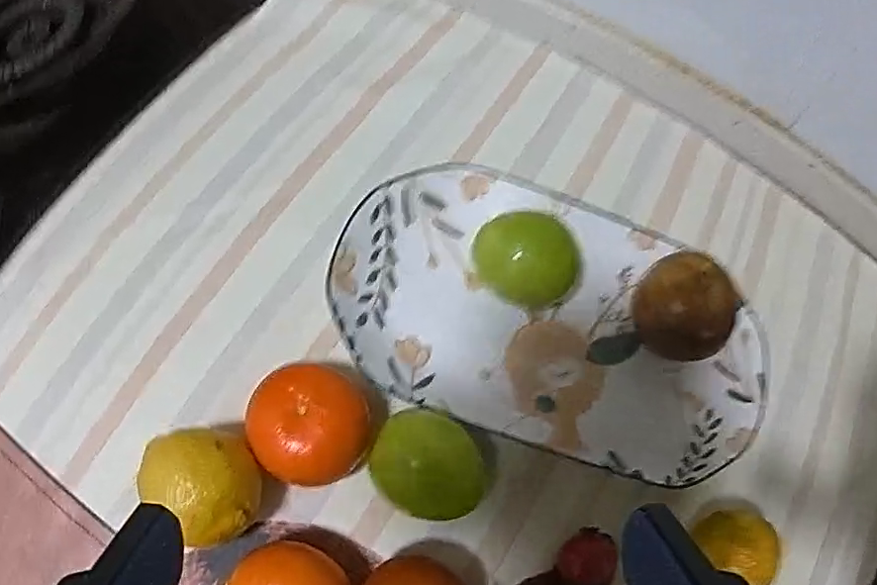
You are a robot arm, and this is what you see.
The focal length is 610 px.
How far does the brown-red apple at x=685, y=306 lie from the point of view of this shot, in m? Close to 0.308 m.
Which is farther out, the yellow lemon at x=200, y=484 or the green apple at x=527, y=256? The more distant is the green apple.
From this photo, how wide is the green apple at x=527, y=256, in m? 0.062 m, roughly.
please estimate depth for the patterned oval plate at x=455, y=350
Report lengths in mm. 348 mm.
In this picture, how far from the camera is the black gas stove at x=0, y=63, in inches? Its depth is about 15.7 in.
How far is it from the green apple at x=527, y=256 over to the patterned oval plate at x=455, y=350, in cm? Approximately 6.9 cm.
